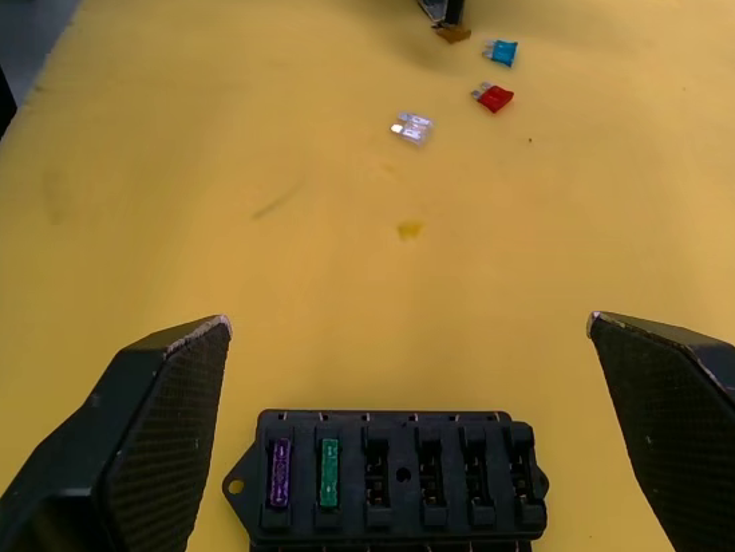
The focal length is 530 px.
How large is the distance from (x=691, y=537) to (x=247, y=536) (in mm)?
144

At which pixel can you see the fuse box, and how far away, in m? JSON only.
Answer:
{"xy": [398, 483], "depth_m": 0.162}

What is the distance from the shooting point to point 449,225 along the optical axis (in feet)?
0.820

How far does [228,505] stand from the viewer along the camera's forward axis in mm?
179

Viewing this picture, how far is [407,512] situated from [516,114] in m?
0.225

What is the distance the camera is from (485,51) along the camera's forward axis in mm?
319

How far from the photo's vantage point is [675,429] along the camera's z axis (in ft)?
0.250

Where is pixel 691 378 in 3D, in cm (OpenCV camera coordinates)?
(4.4, 1.4, 7.1)

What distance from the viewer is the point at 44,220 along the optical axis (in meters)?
0.220

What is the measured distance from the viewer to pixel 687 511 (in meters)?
0.074

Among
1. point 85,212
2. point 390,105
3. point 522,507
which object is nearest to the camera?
point 522,507

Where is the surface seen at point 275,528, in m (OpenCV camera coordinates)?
(-0.027, 0.073, 0.151)

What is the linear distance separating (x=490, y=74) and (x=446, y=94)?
36 mm

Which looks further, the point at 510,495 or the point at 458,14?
the point at 458,14

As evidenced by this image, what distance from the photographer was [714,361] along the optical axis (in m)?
0.071

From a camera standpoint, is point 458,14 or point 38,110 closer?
point 38,110

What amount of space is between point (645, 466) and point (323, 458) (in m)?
0.100

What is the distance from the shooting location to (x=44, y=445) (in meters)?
0.061
